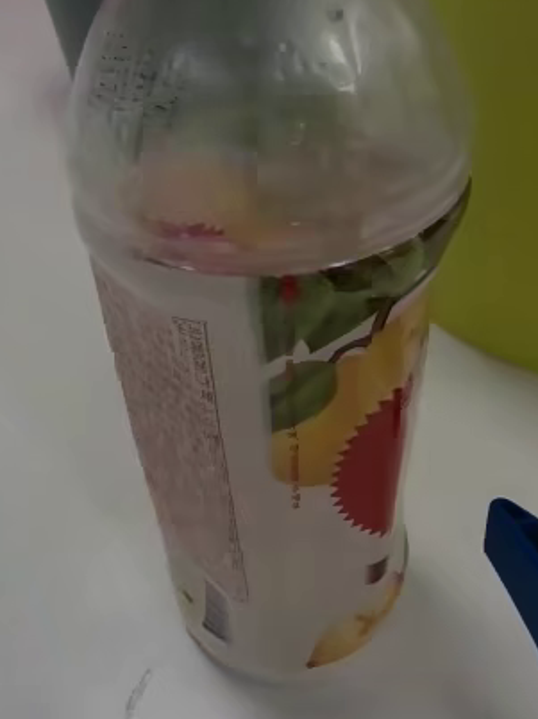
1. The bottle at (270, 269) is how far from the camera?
0.096 m
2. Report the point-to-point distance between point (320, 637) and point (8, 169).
0.351 m
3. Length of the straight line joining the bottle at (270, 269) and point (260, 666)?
0.127 m
